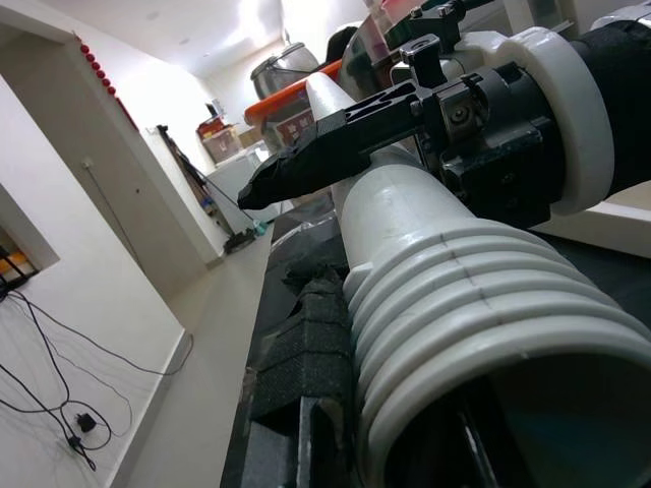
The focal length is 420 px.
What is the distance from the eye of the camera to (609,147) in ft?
0.362

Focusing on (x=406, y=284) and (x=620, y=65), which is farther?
(x=620, y=65)

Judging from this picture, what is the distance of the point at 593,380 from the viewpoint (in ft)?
0.232

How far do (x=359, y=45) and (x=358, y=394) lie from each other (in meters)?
1.329

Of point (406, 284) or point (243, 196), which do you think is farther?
point (243, 196)

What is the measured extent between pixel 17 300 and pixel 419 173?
5.269ft

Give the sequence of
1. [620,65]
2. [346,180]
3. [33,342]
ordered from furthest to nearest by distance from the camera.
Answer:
[33,342] > [346,180] > [620,65]

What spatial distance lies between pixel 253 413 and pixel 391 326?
2.7 cm

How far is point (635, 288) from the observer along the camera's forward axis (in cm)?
27.9

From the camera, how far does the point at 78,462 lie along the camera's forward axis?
1.265 m

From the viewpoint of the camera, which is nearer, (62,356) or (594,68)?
(594,68)

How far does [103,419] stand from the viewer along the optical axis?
56.07 inches

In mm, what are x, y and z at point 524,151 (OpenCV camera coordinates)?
(54, -25, 113)

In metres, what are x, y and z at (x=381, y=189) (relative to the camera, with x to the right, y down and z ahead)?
(0.015, -0.015, 0.116)

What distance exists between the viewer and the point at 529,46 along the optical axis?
0.383 feet

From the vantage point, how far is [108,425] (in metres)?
1.431

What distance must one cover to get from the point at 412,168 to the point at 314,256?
50.6cm

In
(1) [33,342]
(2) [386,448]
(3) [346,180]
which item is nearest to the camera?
(2) [386,448]

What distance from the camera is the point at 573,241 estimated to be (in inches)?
14.09

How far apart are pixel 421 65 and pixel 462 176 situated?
0.224 ft

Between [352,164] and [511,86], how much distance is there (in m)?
0.052

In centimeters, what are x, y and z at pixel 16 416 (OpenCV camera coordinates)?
(-87.8, 48.5, 115.7)

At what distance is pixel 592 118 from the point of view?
0.358 feet
